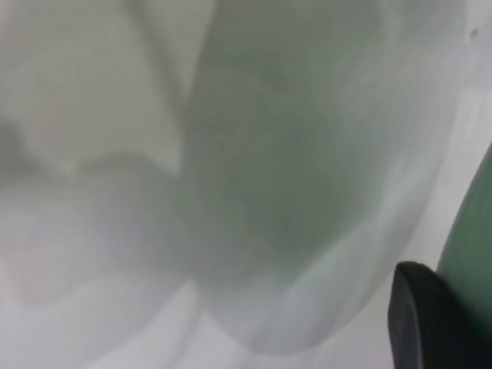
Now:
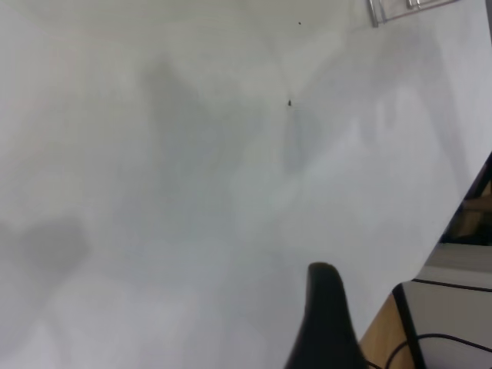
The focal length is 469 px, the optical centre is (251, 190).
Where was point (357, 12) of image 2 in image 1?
out of view
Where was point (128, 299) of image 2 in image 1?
[239, 277]
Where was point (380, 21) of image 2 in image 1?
out of view
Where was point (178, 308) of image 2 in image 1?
[288, 295]
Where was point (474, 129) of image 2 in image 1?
out of view
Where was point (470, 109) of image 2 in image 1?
out of view
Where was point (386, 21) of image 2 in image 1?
out of view
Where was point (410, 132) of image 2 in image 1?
out of view
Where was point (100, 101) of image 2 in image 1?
out of view
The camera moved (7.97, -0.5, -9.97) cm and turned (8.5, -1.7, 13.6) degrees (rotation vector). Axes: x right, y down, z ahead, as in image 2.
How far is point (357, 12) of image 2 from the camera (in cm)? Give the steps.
Same point in image 1: out of view, so can't triangulate
Depth ≈ 44.8 cm
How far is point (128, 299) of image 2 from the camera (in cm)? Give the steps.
Same point in image 1: (239, 277)
Lens distortion: small
Corrected for the turn = (239, 277) rotated by (-8.5, 1.7, -13.6) degrees = (283, 350)
Disparity in x = 283 - 128 = 155 px
Pixels from centre = 283 - 251 = 32 px
Depth = (focal length · move right - pixels from centre · move ahead) / disparity = (469 · 7.97 - 32 · (-9.97)) / 155 = (3737.93 - (-319.04)) / 155 = 4056.97 / 155 = 26.2 cm
